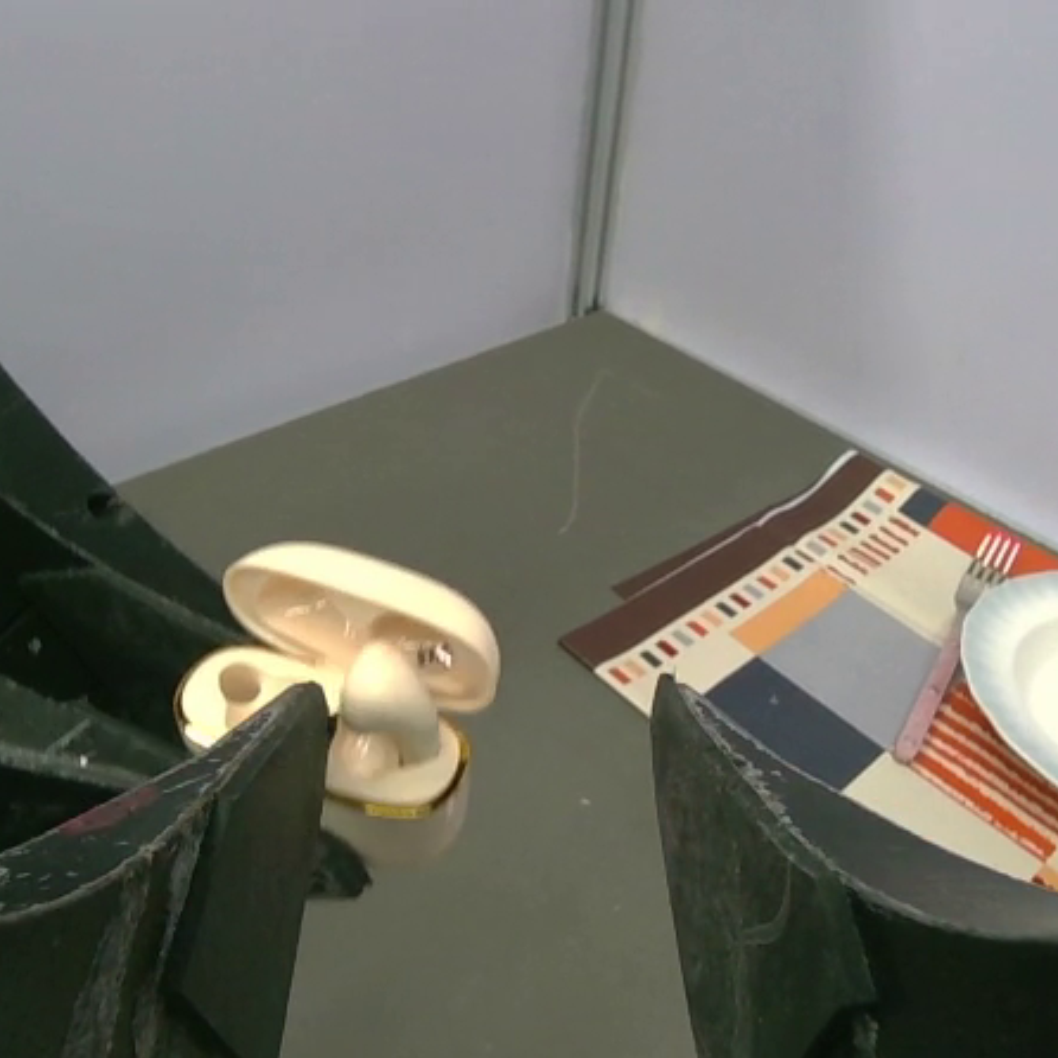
So how far is the charging case at (x=316, y=603) from the white earbud at (x=390, y=722) (metres)?
Roughly 0.029 m.
What's the grasp width for the white earbud (metres)?
Roughly 0.016 m.
